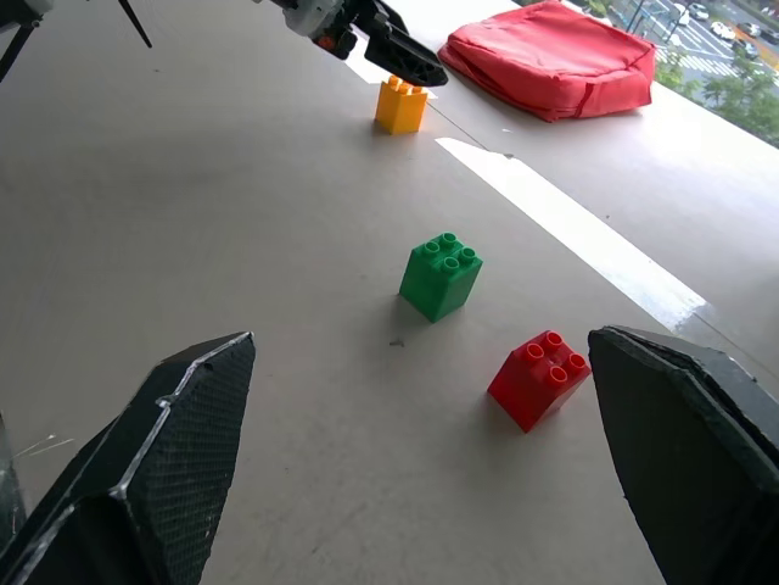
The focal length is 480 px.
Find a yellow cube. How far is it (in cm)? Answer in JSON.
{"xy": [402, 100], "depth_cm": 40.4}
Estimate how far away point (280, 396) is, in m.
0.237
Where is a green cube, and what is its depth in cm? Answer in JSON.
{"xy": [442, 271], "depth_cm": 26.4}
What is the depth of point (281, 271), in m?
0.295
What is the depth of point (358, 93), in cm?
47.2
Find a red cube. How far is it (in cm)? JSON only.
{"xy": [542, 372], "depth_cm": 22.6}
